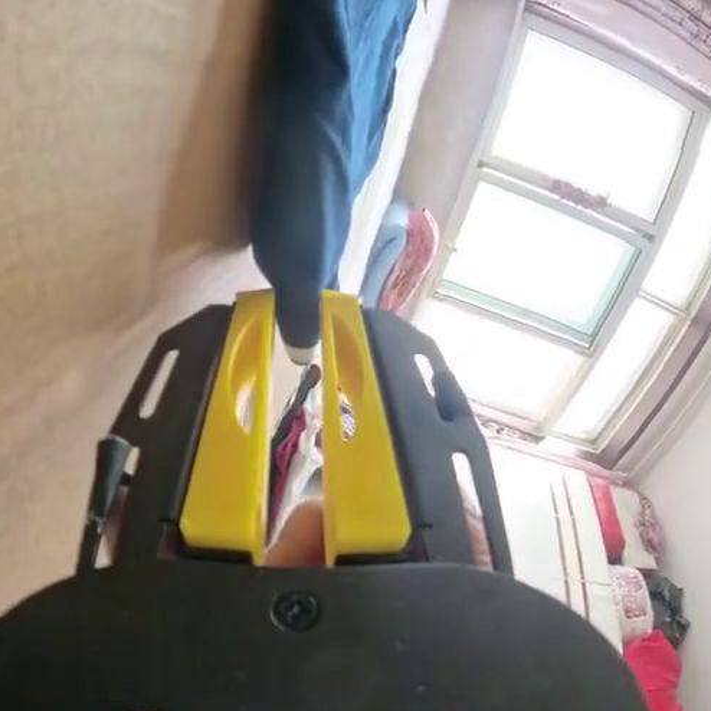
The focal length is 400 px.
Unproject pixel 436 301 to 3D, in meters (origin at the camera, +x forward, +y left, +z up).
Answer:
(3.974, -0.820, 0.525)

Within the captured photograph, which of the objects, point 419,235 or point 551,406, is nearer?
point 419,235

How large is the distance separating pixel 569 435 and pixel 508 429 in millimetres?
938

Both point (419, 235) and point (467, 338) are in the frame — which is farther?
point (467, 338)

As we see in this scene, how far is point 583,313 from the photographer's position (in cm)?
389.7

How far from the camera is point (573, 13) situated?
2193 mm

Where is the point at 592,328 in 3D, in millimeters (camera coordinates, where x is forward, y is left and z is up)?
(3972, -2551, 215)

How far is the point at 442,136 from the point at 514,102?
764 millimetres

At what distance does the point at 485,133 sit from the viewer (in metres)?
3.02

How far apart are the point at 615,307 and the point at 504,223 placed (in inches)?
59.04

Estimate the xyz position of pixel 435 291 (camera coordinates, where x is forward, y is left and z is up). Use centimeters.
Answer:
(391.3, -79.7, 61.7)

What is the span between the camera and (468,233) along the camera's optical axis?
3.61m

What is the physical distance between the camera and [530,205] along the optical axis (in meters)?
3.42

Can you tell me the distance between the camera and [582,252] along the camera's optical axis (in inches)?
141.13

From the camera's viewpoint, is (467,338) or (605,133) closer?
(605,133)

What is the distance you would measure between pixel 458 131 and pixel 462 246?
1.08 metres

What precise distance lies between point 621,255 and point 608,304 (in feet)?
1.72

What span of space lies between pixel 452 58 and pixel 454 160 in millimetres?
869

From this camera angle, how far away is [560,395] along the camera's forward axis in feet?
14.32

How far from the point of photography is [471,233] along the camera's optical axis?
3611 mm

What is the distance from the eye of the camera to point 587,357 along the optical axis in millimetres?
4014
